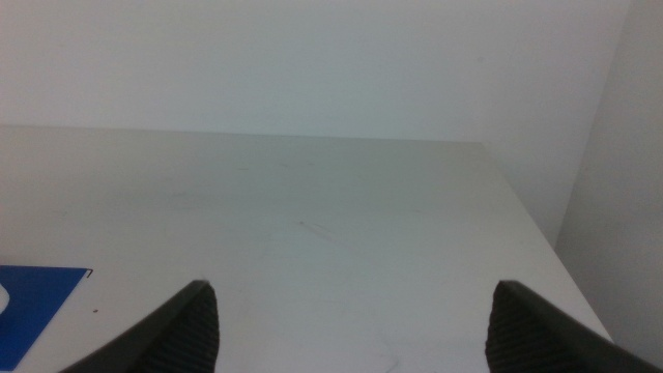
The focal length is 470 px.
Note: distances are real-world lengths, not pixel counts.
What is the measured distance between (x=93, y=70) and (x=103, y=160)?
0.136 m

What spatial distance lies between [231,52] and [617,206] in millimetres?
530

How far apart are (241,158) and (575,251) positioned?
497 millimetres

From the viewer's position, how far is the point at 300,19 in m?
0.590

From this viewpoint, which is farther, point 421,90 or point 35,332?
point 421,90

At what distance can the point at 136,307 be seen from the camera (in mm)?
348

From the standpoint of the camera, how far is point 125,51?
23.86 inches

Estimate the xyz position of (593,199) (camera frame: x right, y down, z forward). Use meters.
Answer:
(0.360, 0.019, 0.650)

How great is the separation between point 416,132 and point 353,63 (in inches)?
5.24

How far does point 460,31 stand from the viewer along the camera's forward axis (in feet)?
1.970

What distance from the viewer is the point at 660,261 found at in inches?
20.32

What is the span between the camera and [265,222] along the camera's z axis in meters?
0.459

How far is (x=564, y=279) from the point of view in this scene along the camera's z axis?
0.405 meters

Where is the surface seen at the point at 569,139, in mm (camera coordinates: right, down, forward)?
(338, -66, 671)

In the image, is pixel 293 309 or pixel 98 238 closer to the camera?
pixel 293 309

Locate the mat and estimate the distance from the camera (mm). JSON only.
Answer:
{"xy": [31, 302], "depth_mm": 347}

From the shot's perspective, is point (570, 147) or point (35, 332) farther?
point (570, 147)

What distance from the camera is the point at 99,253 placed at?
0.403 m
